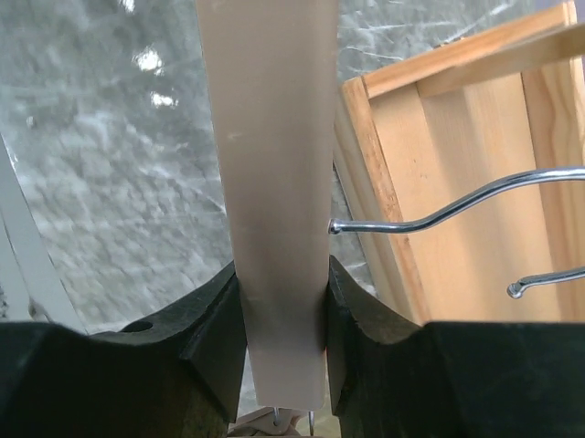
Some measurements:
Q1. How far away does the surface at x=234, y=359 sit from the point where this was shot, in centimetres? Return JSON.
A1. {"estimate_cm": 11.0}

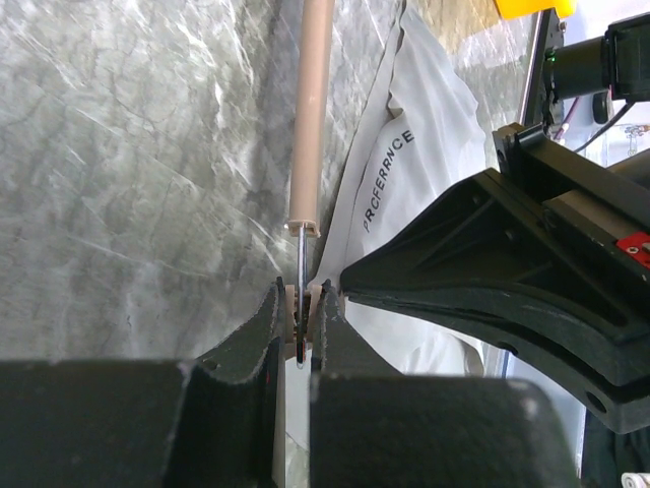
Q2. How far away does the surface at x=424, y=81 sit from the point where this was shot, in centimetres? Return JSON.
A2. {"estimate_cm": 28.4}

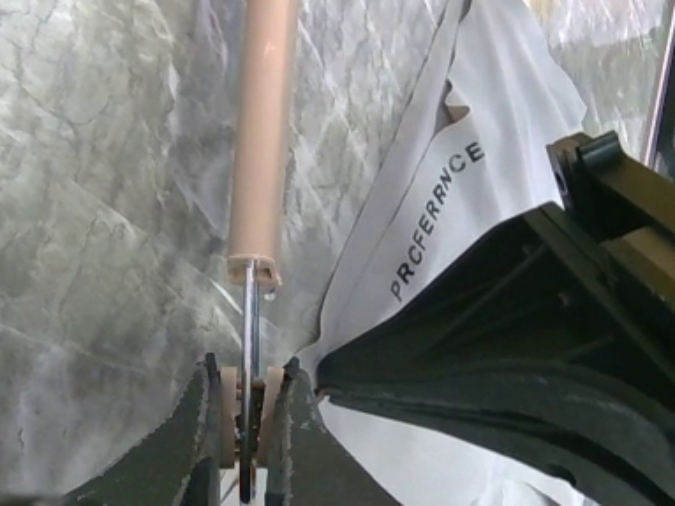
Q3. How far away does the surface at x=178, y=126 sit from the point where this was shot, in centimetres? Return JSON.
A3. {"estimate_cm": 18.3}

